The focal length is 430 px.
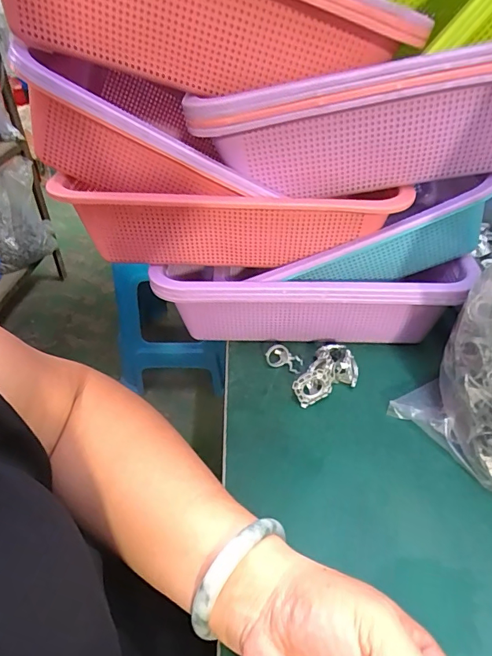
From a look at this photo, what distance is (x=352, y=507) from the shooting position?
0.313 metres

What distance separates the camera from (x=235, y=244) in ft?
1.235

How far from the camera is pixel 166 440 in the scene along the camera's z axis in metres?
0.287

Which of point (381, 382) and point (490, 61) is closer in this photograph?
point (490, 61)

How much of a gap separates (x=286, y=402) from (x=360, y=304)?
0.358 ft

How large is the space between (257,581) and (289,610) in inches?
0.90

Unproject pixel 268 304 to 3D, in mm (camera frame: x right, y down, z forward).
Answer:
(20, -21, 383)

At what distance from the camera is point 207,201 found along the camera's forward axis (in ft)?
1.089

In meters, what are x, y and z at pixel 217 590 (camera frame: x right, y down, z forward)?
(-0.014, 0.130, 0.215)

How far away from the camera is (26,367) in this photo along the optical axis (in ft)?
0.882

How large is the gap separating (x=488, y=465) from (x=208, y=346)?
37.89 inches

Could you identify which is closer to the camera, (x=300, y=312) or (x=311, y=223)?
(x=311, y=223)

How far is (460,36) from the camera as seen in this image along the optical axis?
285 millimetres

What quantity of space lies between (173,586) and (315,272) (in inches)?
10.30

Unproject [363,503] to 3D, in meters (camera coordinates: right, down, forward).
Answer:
(0.086, 0.128, 0.316)

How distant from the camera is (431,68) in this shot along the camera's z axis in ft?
0.891

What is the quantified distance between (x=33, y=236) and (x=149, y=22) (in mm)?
1441

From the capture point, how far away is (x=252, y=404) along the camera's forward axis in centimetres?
38.7

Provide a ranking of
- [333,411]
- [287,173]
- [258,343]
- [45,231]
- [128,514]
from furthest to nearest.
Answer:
[45,231], [258,343], [333,411], [287,173], [128,514]

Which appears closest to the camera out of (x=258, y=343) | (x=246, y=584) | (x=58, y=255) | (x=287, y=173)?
(x=246, y=584)

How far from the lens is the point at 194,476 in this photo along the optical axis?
0.265 m

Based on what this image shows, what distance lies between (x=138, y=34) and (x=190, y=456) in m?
0.277

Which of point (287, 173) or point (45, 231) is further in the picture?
point (45, 231)
